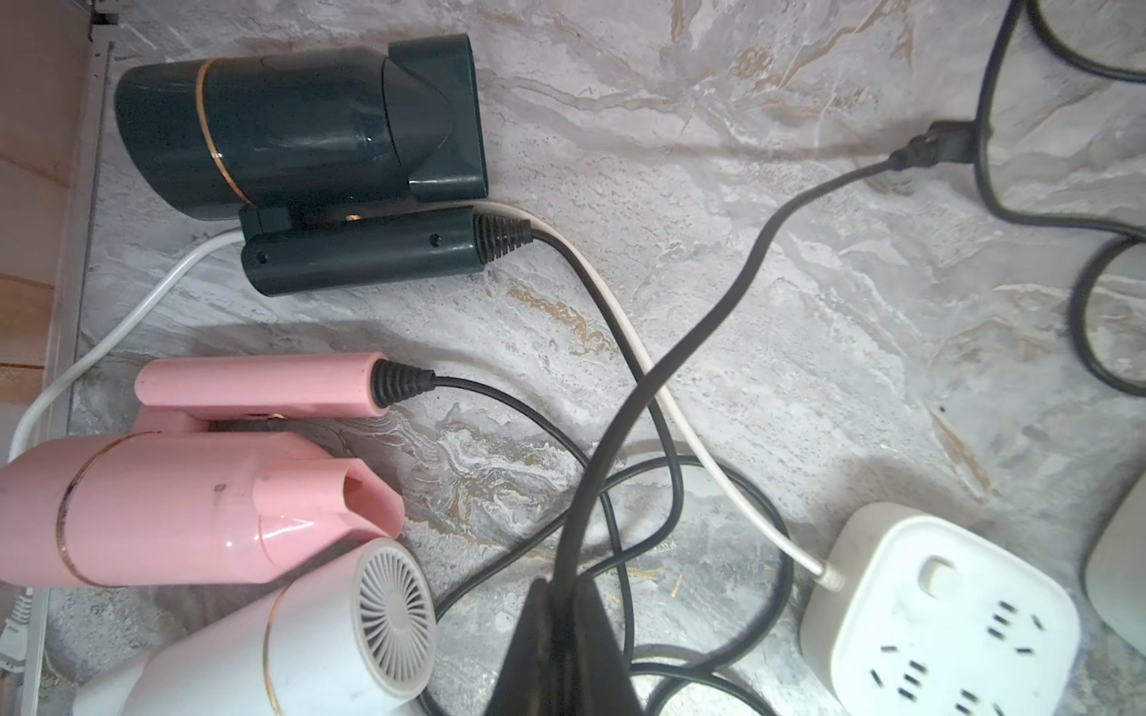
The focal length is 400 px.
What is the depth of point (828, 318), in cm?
22.3
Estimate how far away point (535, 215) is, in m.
0.233
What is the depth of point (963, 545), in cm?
18.5
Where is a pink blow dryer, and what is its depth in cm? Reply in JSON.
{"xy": [176, 503], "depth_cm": 16.6}
